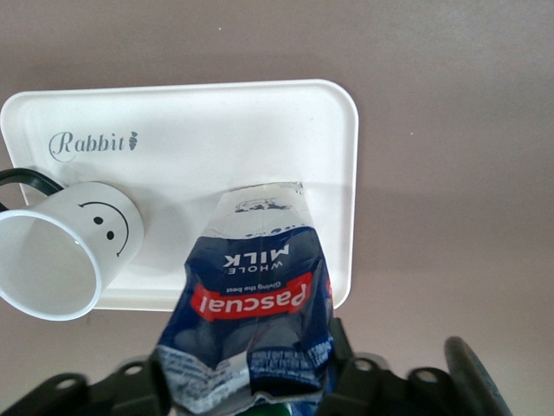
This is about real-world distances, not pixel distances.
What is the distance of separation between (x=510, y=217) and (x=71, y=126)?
396 millimetres

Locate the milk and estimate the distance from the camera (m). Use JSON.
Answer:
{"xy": [255, 299], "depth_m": 0.135}

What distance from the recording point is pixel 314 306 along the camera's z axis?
0.13 meters

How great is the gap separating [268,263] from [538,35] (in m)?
0.26

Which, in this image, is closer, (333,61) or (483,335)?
(333,61)

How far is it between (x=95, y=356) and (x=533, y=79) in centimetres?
51.5

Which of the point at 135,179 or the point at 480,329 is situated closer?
the point at 135,179

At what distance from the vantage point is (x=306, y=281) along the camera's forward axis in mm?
143

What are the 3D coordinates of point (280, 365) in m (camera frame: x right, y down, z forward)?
(0.001, 0.052, 0.111)

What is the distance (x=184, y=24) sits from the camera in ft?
0.85

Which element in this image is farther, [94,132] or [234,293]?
[94,132]

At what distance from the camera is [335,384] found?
10.1 cm

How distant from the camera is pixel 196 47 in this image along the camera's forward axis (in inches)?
10.38

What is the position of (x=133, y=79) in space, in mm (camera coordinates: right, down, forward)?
(-121, -108, 276)

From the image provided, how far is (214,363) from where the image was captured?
11.4 cm

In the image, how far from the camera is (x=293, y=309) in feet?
0.43

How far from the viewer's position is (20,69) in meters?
0.28

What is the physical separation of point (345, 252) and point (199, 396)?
0.23m
